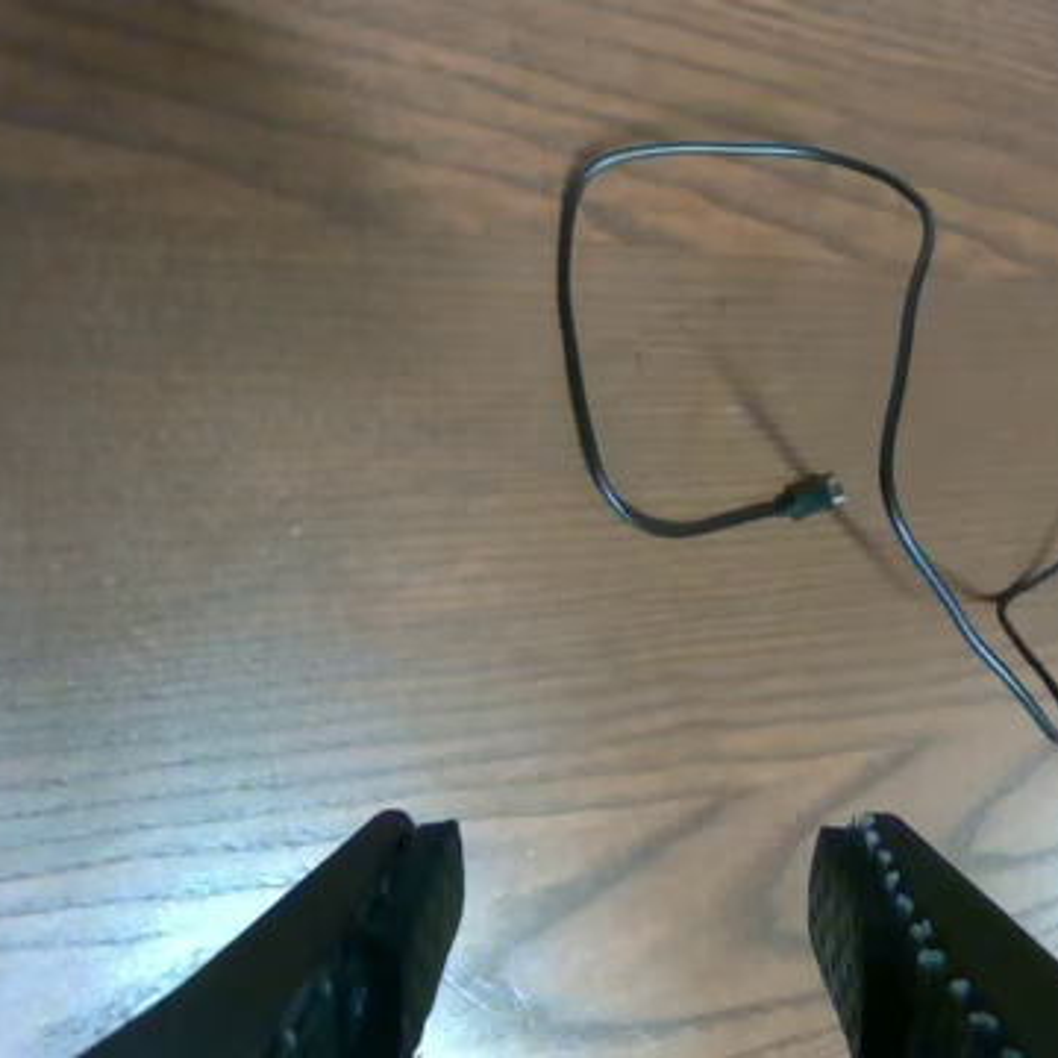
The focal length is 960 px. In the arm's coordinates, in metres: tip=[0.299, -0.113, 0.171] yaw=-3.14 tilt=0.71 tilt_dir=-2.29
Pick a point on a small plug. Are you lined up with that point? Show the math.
Small plug: pixel (812, 495)
Going straight down, the gripper lands at: (296, 689)
Offset right in the picture ≈ 0.169 m
Offset up in the picture ≈ 0.060 m
Picture right, in the arm's axes = (cos(yaw), sin(yaw)) = (cos(-3.14), sin(-3.14)) = (-1.000, -0.002)
Picture up, in the arm's axes = (-sin(yaw), cos(yaw)) = (0.002, -1.000)
Move = offset right × picture right + offset up × picture up = 0.169 × (-1.000, -0.002) + 0.060 × (0.002, -1.000) = (-0.169, -0.060) m
Goal = tip + move = (0.299, -0.113) + (-0.169, -0.060) = (0.130, -0.173) m
Distance to move = √((-0.169)² + (-0.060)²) = 0.179 m
Lined up (within 0.02 m)? 0.179 ≥ 0.02, so no
